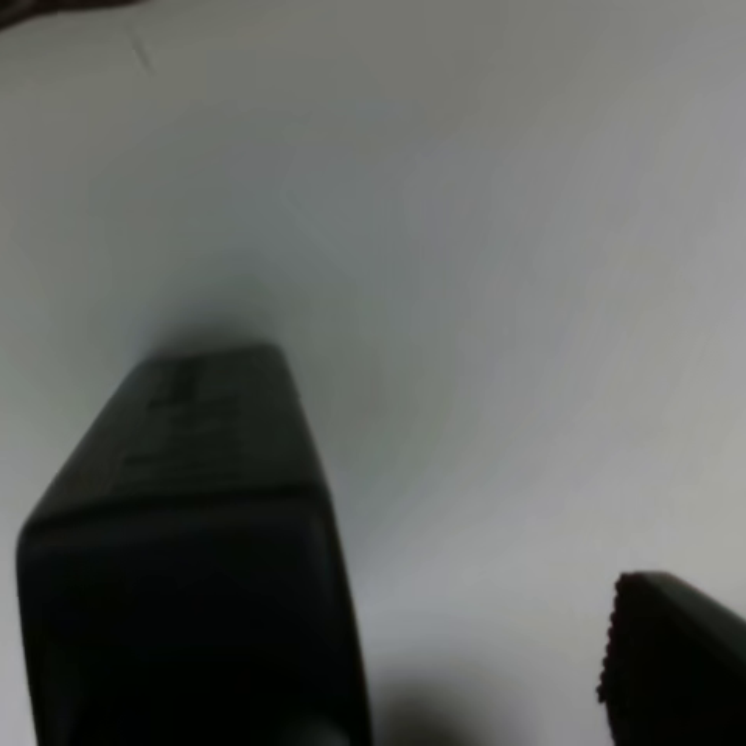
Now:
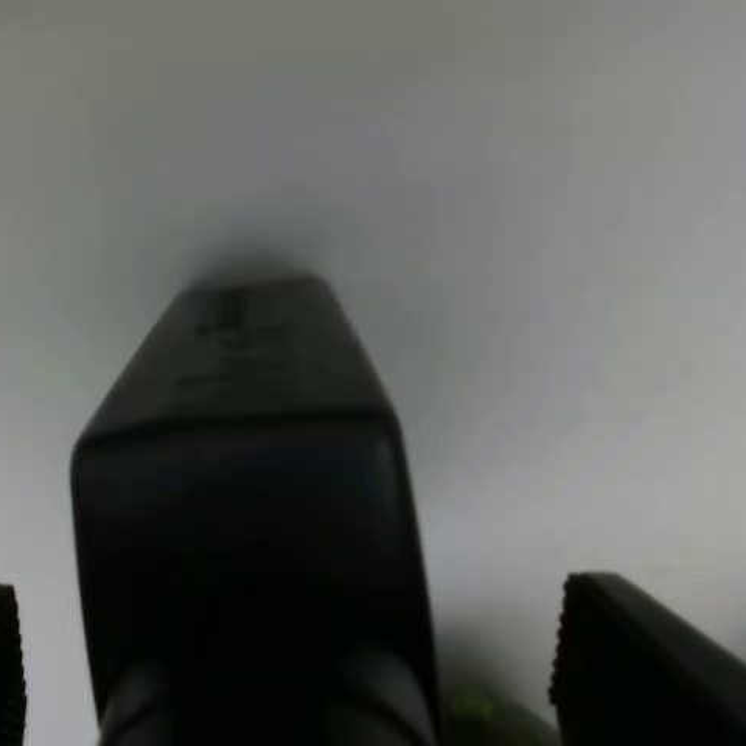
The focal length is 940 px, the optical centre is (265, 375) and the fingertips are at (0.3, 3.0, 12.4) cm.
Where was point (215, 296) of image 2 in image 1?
[171, 366]
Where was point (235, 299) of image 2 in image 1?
[190, 370]
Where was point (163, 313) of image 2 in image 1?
[120, 384]
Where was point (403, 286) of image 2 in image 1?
[359, 352]
